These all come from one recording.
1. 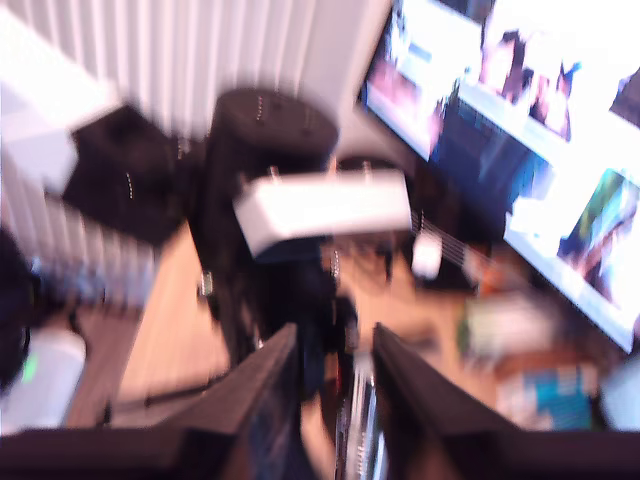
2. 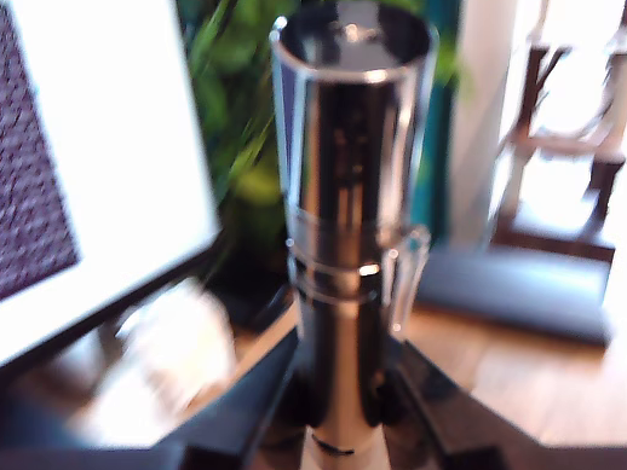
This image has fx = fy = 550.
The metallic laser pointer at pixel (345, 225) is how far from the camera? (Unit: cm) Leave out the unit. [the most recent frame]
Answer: 7.4
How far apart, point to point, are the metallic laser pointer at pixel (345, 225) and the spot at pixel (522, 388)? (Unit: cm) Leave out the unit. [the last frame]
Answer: 51.5
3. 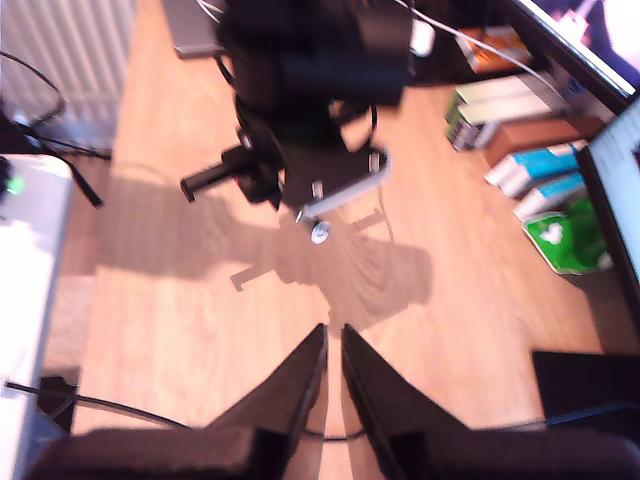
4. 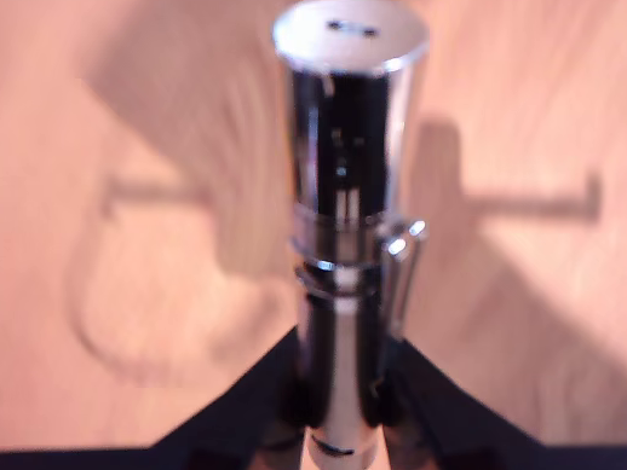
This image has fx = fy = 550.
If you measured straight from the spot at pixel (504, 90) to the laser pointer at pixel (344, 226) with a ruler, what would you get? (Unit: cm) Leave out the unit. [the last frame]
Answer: 11.7
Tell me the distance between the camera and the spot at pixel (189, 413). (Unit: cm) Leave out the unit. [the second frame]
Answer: 50.6
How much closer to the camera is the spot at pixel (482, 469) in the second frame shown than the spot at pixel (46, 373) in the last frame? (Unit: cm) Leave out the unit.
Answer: 17.8
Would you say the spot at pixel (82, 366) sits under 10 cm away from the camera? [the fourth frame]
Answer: no
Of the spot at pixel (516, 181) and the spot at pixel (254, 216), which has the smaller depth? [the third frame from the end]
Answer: spot at pixel (254, 216)
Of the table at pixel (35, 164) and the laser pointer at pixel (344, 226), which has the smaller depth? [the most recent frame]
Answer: laser pointer
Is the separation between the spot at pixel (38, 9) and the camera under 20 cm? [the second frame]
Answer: no
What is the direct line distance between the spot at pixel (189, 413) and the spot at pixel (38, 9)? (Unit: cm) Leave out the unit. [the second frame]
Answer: 35.1
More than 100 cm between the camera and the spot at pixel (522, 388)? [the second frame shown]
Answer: no
